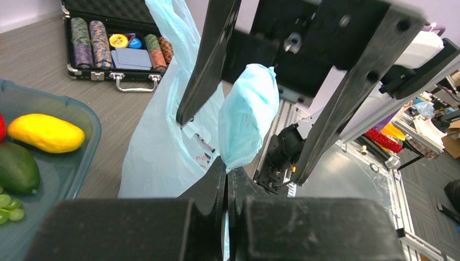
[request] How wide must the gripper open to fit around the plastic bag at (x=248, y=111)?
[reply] 2.5 centimeters.
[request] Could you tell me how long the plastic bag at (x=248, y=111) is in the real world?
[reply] 5.1 centimeters.
